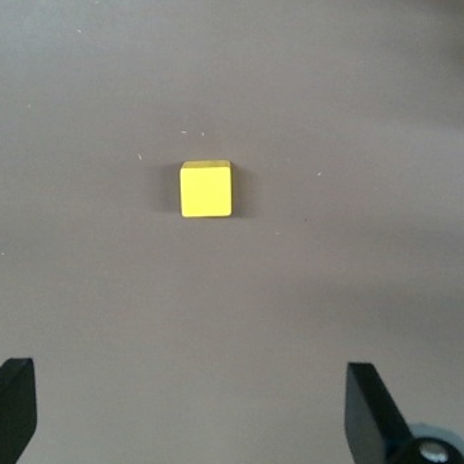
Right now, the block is 35.8 centimetres from the gripper tips.
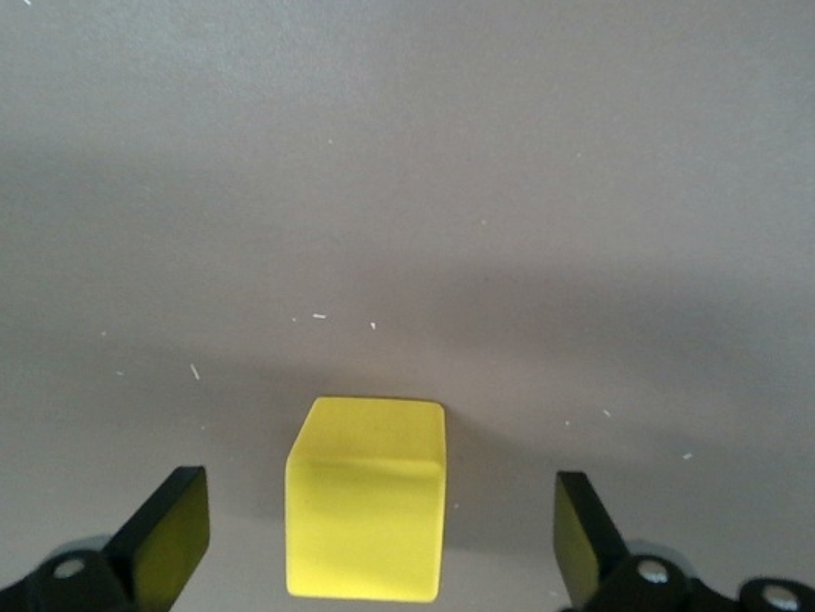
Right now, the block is 0.7 centimetres from the gripper tips.
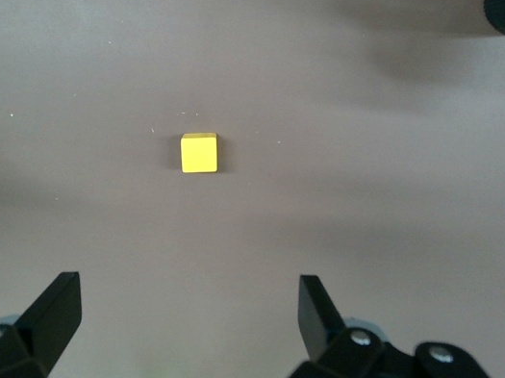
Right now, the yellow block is 35.9 centimetres from the gripper tips.
